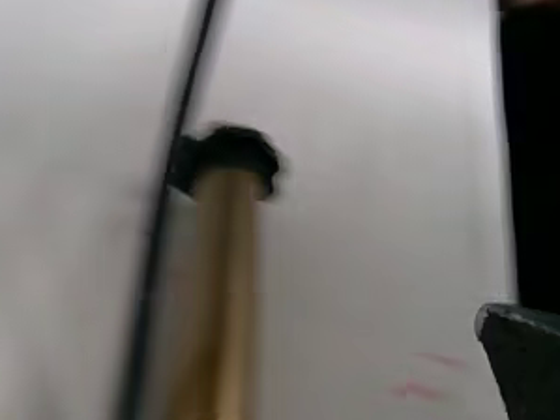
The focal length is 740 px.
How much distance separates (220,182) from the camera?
0.949ft

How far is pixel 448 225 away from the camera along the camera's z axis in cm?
37.1

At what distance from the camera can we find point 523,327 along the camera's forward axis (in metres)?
0.098

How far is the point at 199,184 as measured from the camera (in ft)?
0.971

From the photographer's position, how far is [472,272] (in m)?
0.342

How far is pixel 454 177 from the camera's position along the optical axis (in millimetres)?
409

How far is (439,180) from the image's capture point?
0.404m
